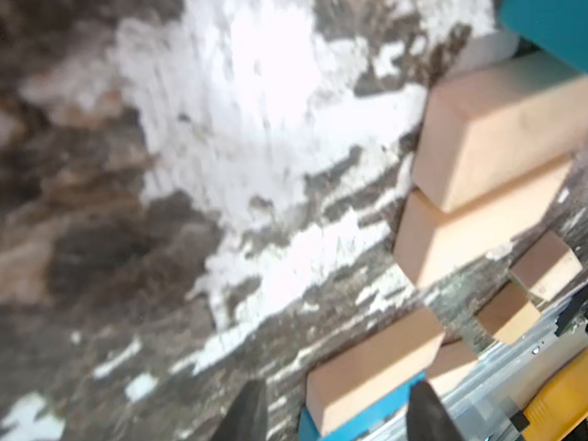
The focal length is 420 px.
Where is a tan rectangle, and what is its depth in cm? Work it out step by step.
Pixel: (367, 372)
Opposite edges: (307, 410), (440, 323)
Apparent size = sqrt((440 - 307)**2 + (410 - 323)**2) = 159 px
Real size ~ 6.3 cm
Distance from the camera = focal length * real size / apparent size = 420 * 6.3 / 159 = 16.6 cm
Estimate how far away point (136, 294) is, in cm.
8.9
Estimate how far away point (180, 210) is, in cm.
8.2
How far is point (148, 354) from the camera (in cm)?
10.3
